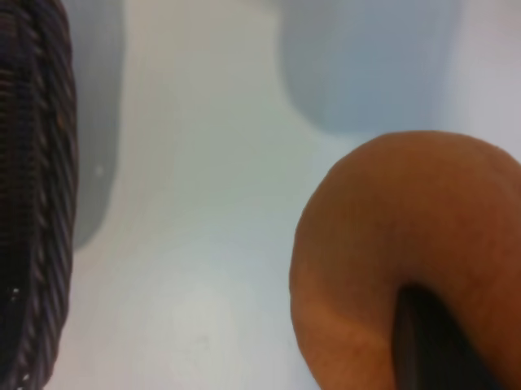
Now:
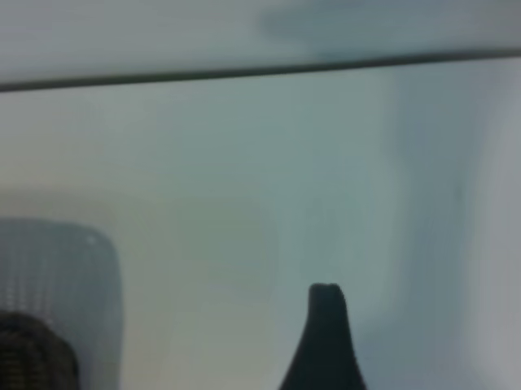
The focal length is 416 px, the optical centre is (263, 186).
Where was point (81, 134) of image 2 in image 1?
out of view
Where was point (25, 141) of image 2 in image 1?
out of view
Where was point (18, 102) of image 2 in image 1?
out of view
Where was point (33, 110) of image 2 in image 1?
out of view
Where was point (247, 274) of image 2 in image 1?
[309, 42]
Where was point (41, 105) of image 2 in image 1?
out of view
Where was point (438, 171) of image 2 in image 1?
out of view
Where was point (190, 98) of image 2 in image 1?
out of view
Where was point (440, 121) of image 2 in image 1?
out of view
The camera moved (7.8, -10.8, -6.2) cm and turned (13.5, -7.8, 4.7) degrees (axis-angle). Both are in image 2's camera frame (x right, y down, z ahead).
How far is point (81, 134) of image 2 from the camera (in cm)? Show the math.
In image 1: out of view, so can't triangulate
Estimated depth ~ 38.3 cm
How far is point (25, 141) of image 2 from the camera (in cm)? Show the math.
In image 1: out of view, so can't triangulate
Estimated depth ~ 38.7 cm
